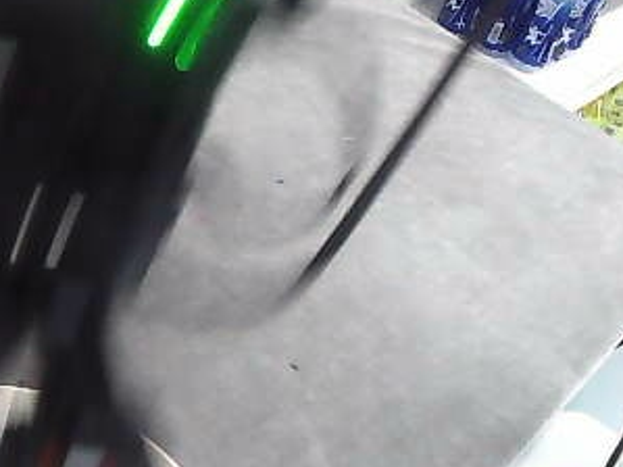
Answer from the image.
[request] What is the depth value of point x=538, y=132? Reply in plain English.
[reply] Roughly 917 millimeters from the viewpoint.
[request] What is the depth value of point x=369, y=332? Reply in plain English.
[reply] Roughly 612 millimeters from the viewpoint.
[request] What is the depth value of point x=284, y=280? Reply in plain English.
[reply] Roughly 622 millimeters from the viewpoint.
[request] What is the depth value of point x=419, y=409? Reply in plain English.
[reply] Roughly 573 millimeters from the viewpoint.
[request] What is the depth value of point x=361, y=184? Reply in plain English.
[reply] Roughly 744 millimeters from the viewpoint.
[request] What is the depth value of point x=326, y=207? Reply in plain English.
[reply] Roughly 705 millimeters from the viewpoint.
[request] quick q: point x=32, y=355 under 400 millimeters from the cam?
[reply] Yes
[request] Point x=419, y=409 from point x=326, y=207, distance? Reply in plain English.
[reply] They're about 190 millimeters apart.
